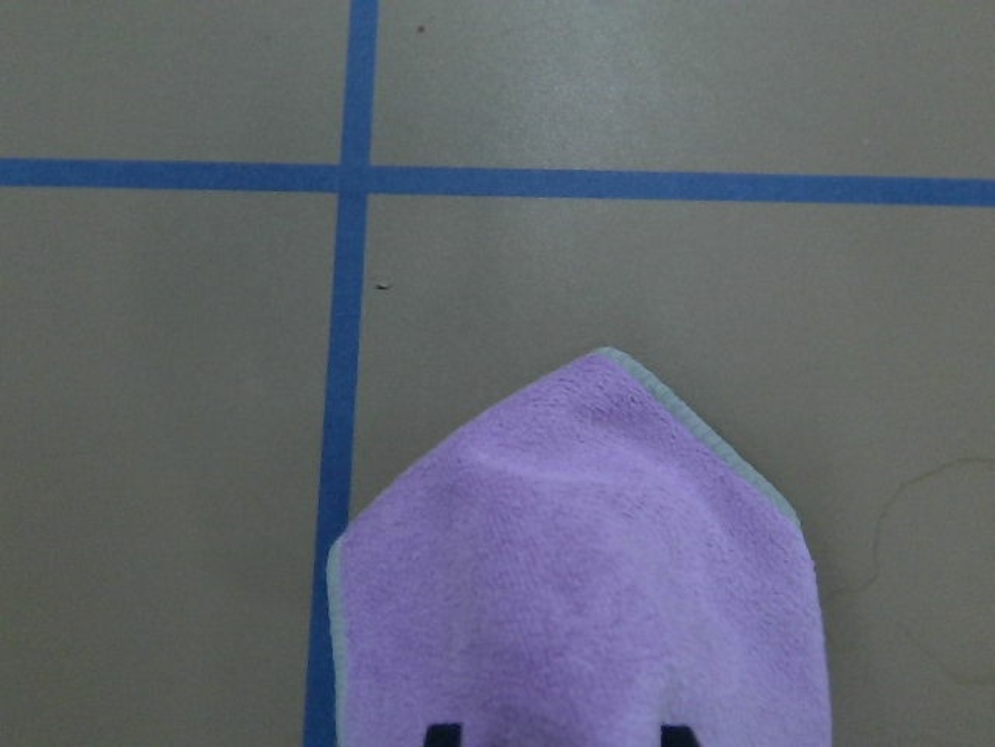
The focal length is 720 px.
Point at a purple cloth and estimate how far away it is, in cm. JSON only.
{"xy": [571, 579], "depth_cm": 16.9}
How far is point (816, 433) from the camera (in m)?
0.236
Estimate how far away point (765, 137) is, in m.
0.252
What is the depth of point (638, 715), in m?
0.153
